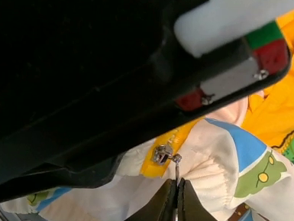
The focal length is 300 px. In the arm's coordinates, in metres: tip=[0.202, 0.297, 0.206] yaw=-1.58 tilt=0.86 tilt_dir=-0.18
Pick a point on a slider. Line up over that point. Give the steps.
Slider: at (162, 150)
Going straight down, the gripper lands at: (152, 155)
Offset right in the picture ~ -0.008 m, ignoring height (the point only appears right of the landing spot because of the viewpoint)
Offset up in the picture ~ 0.015 m
Picture right, in the arm's axes = (cos(yaw), sin(yaw)) = (cos(-1.58), sin(-1.58)) = (-0.009, -1.000)
Picture up, in the arm's axes = (-sin(yaw), cos(yaw)) = (1.000, -0.009)
Move = offset right * picture right + offset up * picture up = -0.008 * (-0.009, -1.000) + 0.015 * (1.000, -0.009) = (0.015, 0.008) m
Goal = tip + move = (0.202, 0.297) + (0.015, 0.008) = (0.217, 0.305) m
Length of the move = sqrt(0.015**2 + 0.008**2) = 0.017 m
Already lined up (within 0.02 m)? 0.017 < 0.02, so yes
